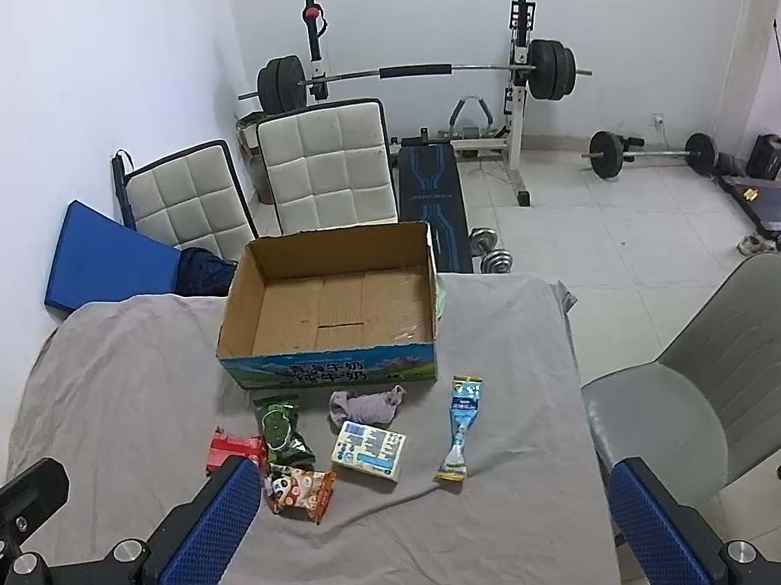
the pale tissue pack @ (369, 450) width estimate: 6.4 cm
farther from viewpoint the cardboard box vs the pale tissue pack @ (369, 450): the cardboard box
